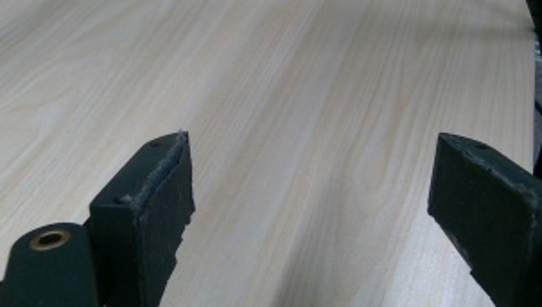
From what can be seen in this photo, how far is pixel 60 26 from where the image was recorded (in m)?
0.236

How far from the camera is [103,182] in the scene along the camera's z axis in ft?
0.587

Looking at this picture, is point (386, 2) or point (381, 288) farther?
point (386, 2)

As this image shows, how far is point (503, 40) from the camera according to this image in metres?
0.233

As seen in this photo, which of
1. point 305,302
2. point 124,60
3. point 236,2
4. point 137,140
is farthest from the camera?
point 236,2

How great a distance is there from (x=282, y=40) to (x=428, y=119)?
0.311 feet

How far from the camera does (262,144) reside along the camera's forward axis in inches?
7.48

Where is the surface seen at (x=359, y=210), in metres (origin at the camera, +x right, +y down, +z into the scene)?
(0.039, 0.025, 0.172)

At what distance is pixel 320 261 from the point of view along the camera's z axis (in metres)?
0.160

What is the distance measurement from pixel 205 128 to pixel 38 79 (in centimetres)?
9.9

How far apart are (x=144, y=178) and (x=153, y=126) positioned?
0.124 m

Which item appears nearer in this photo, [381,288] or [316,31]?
[381,288]

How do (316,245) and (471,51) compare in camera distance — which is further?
(471,51)

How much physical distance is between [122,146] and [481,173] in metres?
0.158

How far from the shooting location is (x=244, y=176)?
7.12 inches

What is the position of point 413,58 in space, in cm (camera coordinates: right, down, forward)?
(8.4, -5.6, 22.4)

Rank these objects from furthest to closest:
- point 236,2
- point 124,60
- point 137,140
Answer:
1. point 236,2
2. point 124,60
3. point 137,140

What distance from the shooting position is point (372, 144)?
0.191 meters

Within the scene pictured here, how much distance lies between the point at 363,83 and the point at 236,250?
113mm

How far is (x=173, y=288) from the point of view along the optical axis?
0.507 ft

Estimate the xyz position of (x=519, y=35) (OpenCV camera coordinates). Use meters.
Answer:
(0.156, -0.074, 0.236)

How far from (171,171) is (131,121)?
0.123 meters

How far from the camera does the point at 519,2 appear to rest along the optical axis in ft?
0.833
